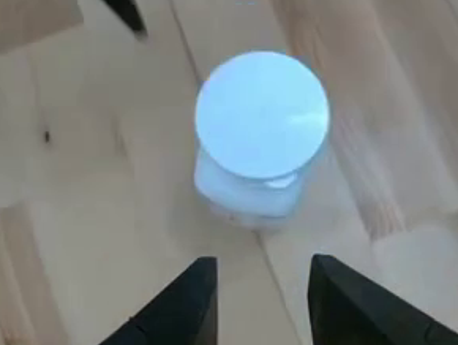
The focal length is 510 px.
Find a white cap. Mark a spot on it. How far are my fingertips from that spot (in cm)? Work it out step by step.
Where the fingertips would meet: at (265, 280), depth ≈ 10.9 cm
White cap: at (261, 103), depth ≈ 14.9 cm
Ahead = object depth − fingertip depth = 14.9 − 10.9 = 4.0 cm
Right of the fingertips ≈ 0.3 cm
Down from the fingertips ≈ -4.5 cm
Straight-line distance = √(ahead² + right² + down²) = √(4.0² + 0.3² + (-4.5)²) = 6.0 cm
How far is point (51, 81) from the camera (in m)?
0.24
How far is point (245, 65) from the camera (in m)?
0.15
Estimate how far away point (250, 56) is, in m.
0.15
